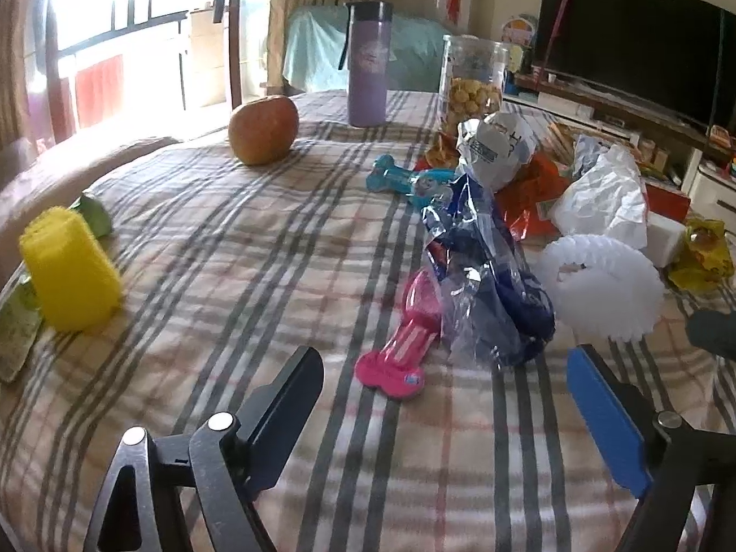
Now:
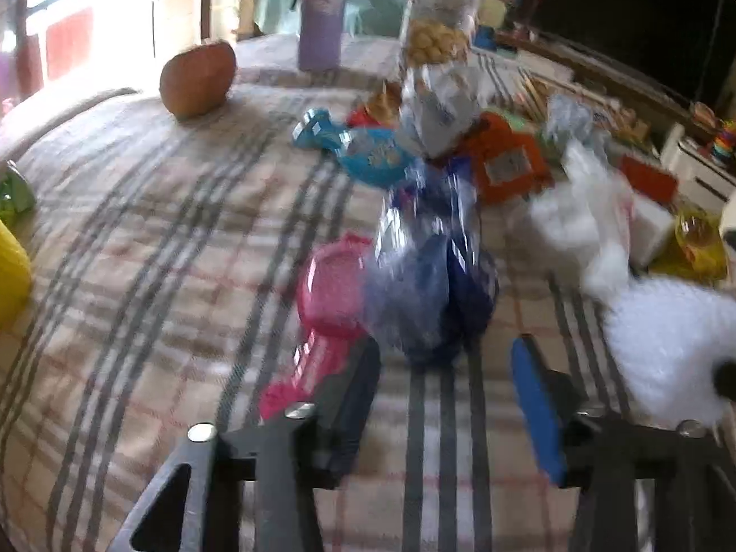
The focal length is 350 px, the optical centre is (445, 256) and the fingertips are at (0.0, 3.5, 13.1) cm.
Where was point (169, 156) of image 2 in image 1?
[253, 196]
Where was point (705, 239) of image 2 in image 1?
[712, 243]
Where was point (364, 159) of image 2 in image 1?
[431, 199]
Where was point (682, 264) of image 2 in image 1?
[694, 266]
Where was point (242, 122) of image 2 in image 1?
[313, 170]
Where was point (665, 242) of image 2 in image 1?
[677, 248]
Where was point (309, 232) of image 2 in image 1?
[397, 256]
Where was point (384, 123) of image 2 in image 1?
[444, 169]
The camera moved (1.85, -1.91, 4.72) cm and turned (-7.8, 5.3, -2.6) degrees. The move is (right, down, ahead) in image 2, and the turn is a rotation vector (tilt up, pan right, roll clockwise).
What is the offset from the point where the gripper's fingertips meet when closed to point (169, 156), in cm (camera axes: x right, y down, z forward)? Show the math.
In image 1: (253, 196)
Lens distortion: too large to triangulate
Estimated depth ≈ 18.7 cm
Right of the camera ≈ -20.1 cm
Down from the camera ≈ -7.3 cm
Offset = (right, down, depth) - fingertips = (-20.1, -7.3, 18.7) - (0.0, 3.5, 13.1) = (-20.1, -10.8, 5.6) cm
Between the fingers? no
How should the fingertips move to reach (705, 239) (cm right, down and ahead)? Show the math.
In image 1: (712, 243)
Lens distortion: too large to triangulate
Estimated depth ≈ 19.7 cm
Right of the camera ≈ 18.4 cm
Down from the camera ≈ -1.2 cm
Offset = (right, down, depth) - fingertips = (18.4, -1.2, 19.7) - (0.0, 3.5, 13.1) = (18.4, -4.7, 6.6) cm
Between the fingers? no
